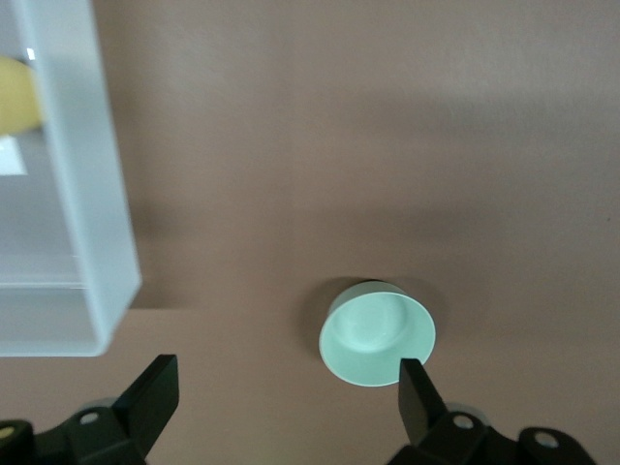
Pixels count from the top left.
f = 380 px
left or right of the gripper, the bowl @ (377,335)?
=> Right!
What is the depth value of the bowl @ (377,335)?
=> Somewhere near 438 mm.
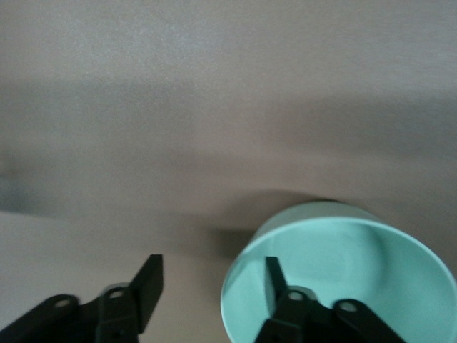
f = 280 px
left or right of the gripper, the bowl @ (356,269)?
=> Right!
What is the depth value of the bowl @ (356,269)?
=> Somewhere near 181 mm.
